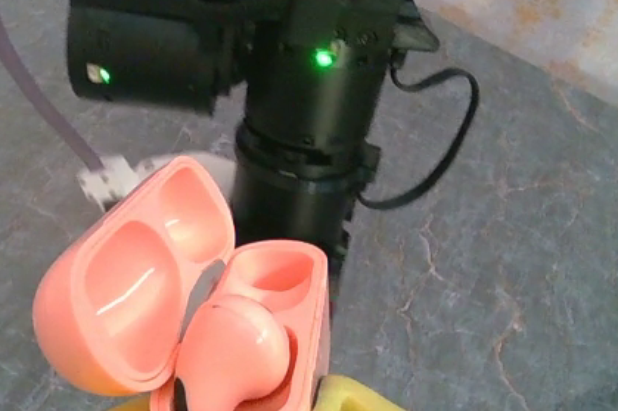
<question>Direction check: does moving the seated earbud to the salmon-pink charging case at column 109, row 304 mean going left or right in the image? Answer in JSON.</question>
<answer>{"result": "left"}</answer>
<question>Would the seated earbud be too wide to fit between fingers spread 3 centimetres apart? Answer in JSON.</question>
<answer>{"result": false}</answer>
